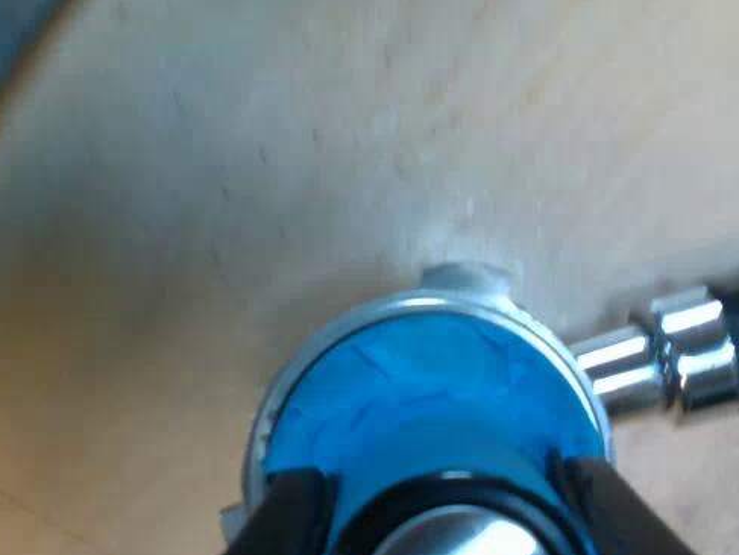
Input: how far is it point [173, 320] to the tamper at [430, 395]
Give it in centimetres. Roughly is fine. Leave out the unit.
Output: 7
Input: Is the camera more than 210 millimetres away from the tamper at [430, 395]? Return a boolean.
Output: False
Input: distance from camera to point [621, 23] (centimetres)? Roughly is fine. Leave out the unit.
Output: 19
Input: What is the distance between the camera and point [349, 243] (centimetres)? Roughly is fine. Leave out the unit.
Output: 18
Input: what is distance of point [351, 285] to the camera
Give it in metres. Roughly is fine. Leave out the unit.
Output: 0.18
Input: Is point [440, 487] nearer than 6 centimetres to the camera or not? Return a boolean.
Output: False
